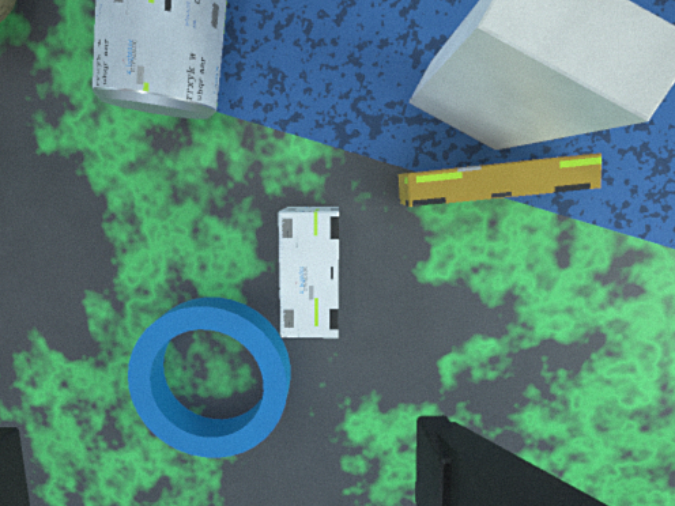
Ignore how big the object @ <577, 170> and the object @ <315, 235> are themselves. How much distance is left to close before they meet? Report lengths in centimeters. 4
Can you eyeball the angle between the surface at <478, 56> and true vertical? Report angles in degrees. 0
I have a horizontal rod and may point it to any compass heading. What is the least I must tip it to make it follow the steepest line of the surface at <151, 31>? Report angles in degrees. 15
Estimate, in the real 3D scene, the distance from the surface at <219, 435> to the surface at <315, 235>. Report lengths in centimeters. 15
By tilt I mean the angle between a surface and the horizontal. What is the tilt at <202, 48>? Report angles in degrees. 61
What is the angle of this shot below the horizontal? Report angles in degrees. 81
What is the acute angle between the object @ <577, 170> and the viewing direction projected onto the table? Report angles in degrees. 84
